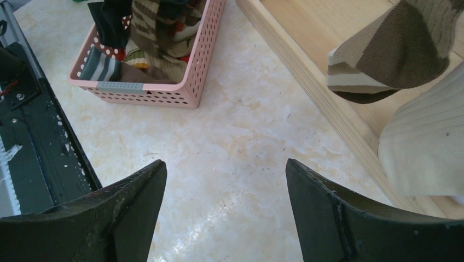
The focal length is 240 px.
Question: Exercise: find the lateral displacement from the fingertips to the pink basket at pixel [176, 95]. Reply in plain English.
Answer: I need to move sideways to line up with the pink basket, and the move is 81 millimetres left.

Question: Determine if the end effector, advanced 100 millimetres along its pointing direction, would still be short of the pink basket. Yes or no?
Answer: Yes

